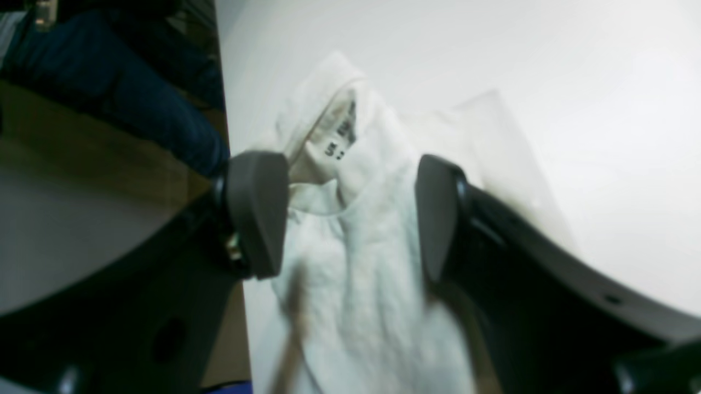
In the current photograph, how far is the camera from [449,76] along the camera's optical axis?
207 millimetres

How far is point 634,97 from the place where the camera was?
155 millimetres

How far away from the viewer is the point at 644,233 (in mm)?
140

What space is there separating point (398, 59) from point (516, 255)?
0.202m

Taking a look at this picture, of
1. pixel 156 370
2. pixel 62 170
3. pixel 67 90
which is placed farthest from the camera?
pixel 62 170

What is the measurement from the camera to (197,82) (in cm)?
88.1

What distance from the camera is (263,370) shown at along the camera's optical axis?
214 millimetres

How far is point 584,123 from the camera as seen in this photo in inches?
6.39

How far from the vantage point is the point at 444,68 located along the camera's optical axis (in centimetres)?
21.0

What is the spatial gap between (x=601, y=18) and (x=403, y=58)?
0.119 metres

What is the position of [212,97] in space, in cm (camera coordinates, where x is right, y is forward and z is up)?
(-43.7, 94.1, 31.6)

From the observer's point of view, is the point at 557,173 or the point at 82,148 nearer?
the point at 557,173

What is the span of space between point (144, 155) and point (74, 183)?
1.145ft

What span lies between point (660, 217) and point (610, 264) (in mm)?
31

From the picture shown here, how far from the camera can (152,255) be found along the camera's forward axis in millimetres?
65

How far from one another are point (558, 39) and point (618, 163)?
0.084 m

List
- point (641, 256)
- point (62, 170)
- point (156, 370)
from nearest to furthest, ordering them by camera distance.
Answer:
point (156, 370)
point (641, 256)
point (62, 170)

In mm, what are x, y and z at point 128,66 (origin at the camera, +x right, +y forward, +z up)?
(-503, 671, 296)

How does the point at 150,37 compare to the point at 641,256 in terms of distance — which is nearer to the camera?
the point at 641,256

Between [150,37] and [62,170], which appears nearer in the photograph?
[150,37]

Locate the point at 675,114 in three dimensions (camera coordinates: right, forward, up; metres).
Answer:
(0.160, 0.145, 0.041)

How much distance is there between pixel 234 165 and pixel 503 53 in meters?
0.188

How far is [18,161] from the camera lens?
1.171m
